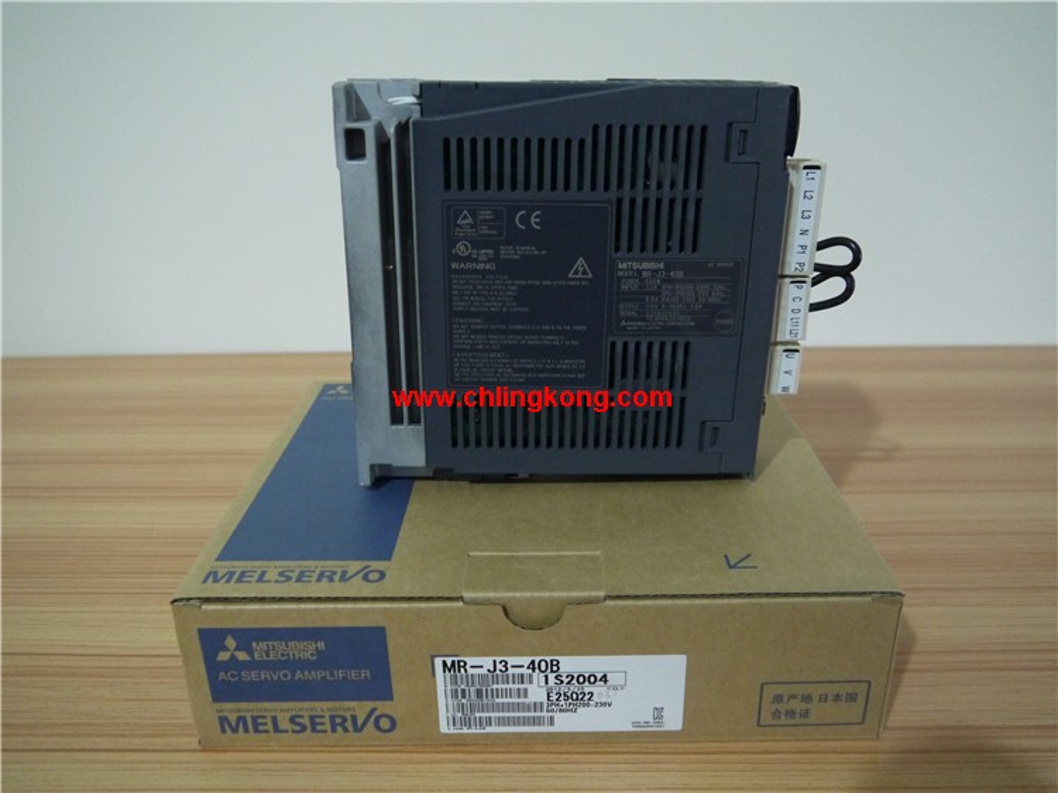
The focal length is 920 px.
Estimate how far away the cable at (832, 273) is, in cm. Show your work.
Endpoints: (841, 236), (830, 309)
True size ≈ 3.1 cm
Size in pixels = √((841 - 830)² + (309 - 236)²) = 74 px
Distance from the camera = focal length · true size / size in pixels = 920 · 3.1 / 74 = 38.5 cm
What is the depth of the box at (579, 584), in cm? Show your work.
Endpoints: (168, 602), (905, 597)
True size ≈ 35.0 cm
Size in pixels = √((905 - 168)² + (602 - 597)²) = 737 px
Distance from the camera = focal length · true size / size in pixels = 920 · 35.0 / 737 = 43.7 cm
